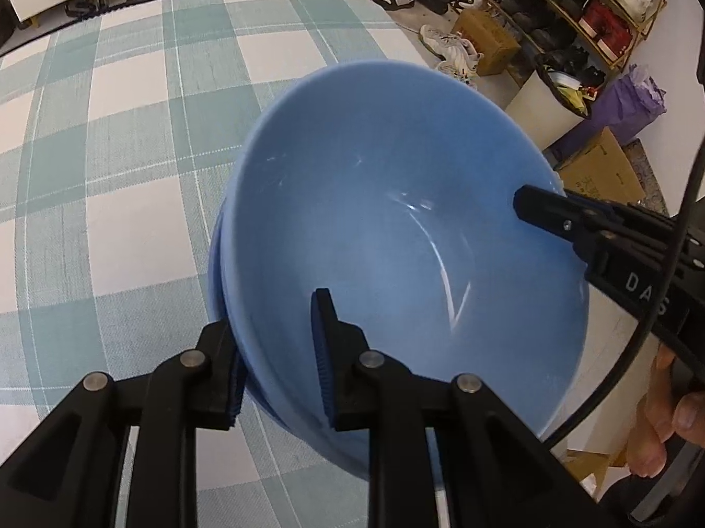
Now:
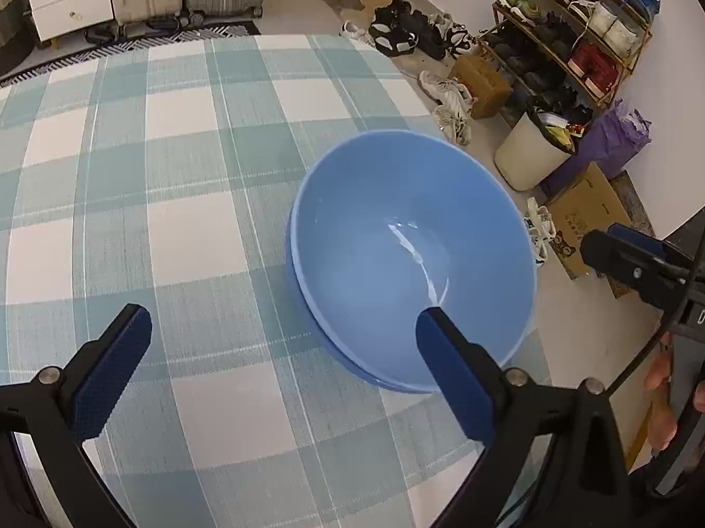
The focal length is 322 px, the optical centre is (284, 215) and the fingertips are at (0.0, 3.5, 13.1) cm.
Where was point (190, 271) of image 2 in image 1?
[131, 278]
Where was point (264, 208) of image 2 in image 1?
[217, 194]
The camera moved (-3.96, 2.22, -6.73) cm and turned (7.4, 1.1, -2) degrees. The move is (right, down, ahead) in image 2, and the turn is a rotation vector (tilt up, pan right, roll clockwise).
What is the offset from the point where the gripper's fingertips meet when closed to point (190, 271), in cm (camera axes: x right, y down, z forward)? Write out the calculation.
Same point in image 1: (131, 278)
Lens distortion: too large to triangulate
Estimated depth: about 28.4 cm
Right of the camera: about -8.6 cm
Down from the camera: about 5.2 cm
Offset = (right, down, depth) - fingertips = (-8.6, 5.2, 28.4) - (0.0, 3.5, 13.1) = (-8.6, 1.7, 15.3) cm
Between the fingers? no
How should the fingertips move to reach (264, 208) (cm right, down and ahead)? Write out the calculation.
Same point in image 1: (217, 194)
Lens distortion: small
With the camera's turn undone = (217, 194) rotated by (-7.4, -1.1, 2) degrees = (211, 233)
Parallax in x = 211 - 264 = -53 px
Pixels from centre = 211 - 284 = -73 px
Depth = (focal length * move right - pixels from centre * move ahead) / parallax = (322 * (-3.96) - (-73) * (-6.73)) / (-53) = (-1275.12 - 491.29) / (-53) = -1766.41 / (-53) = 33.3 cm
Right of the camera = (x - centre x) * depth / focal length = (264 - 284) * 33.3 / 322 = -2.1 cm
Down from the camera = (y - centre y) * depth / focal length = (208 - 215) * 33.3 / 322 = -0.7 cm
Offset = (right, down, depth) - fingertips = (-2.1, -0.7, 33.3) - (0.0, 3.5, 13.1) = (-2.1, -4.2, 20.2) cm
Between the fingers? no
